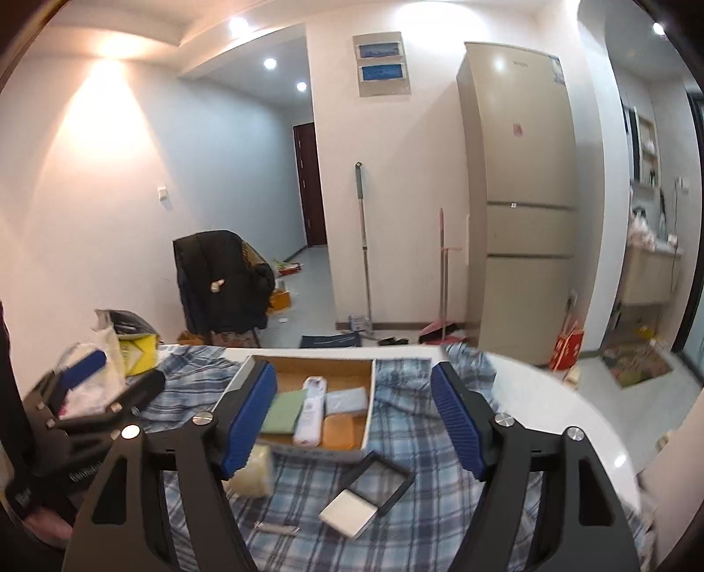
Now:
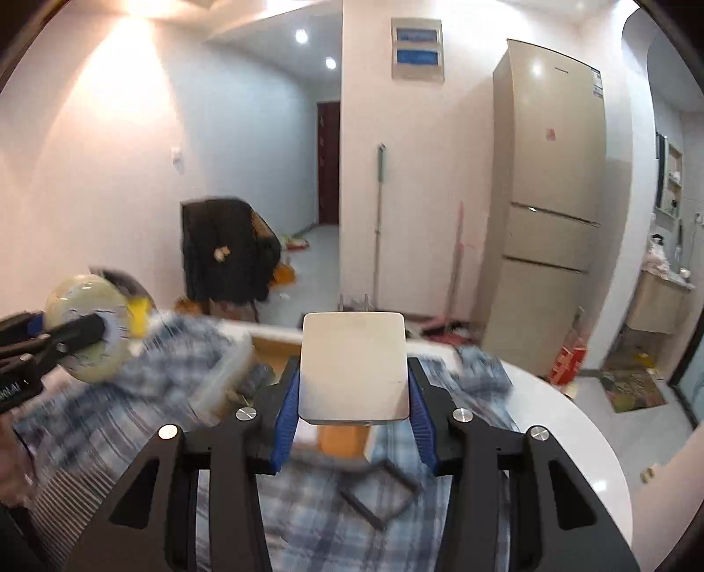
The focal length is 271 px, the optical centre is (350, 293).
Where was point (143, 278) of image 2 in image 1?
[146, 316]
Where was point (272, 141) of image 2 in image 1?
[253, 169]
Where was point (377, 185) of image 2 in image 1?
[359, 202]
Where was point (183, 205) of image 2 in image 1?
[174, 241]
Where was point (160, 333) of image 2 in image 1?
[170, 364]
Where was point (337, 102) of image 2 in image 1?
[311, 125]
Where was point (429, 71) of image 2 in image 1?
[395, 84]
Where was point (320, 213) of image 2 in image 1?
[308, 235]
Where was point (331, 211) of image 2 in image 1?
[318, 232]
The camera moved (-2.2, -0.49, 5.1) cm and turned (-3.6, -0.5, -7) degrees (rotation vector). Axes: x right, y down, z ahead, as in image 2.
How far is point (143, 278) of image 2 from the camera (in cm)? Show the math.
In image 1: (146, 316)
Lens distortion: too large to triangulate
Estimated depth: about 152.3 cm
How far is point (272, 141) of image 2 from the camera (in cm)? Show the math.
In image 1: (253, 169)
Lens distortion: too large to triangulate
Estimated depth: about 282.8 cm
